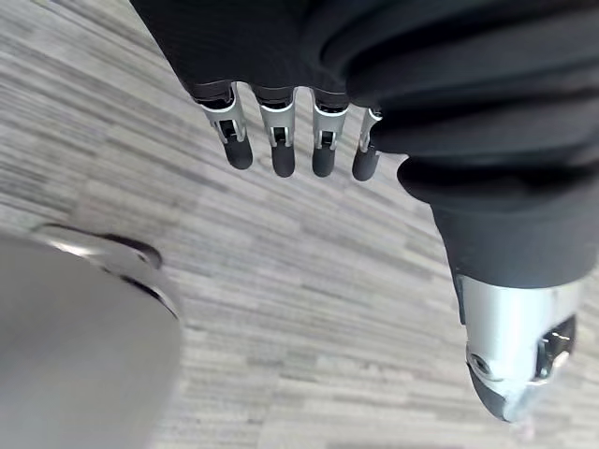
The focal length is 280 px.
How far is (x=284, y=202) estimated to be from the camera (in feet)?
2.01

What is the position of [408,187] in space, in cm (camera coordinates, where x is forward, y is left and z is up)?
(8.6, -3.1, 1.4)

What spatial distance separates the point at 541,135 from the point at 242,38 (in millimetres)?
71

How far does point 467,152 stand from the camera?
6.4 cm

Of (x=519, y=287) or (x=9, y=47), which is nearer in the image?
(x=519, y=287)

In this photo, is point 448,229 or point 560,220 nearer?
point 560,220

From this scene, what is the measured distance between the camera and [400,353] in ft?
2.41

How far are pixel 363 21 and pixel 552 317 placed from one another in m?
0.11

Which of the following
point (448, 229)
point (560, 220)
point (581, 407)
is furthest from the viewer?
point (581, 407)

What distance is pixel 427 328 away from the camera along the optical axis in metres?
0.77

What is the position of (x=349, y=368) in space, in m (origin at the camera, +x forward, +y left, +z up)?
(0.677, -0.101, -0.322)

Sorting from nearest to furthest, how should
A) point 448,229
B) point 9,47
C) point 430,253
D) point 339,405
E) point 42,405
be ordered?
point 448,229, point 42,405, point 9,47, point 339,405, point 430,253

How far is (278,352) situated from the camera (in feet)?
2.00

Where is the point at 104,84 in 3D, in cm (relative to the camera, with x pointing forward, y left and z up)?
(48.2, 34.5, 25.3)

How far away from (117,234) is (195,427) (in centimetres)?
39.2

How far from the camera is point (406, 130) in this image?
0.232 feet

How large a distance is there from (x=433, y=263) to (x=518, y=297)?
742 mm

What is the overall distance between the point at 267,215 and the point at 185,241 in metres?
0.17

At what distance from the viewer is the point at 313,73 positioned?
0.08m

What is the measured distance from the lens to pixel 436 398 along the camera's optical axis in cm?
78.5

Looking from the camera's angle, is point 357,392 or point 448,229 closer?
point 448,229

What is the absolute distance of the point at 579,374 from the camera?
1.06 meters
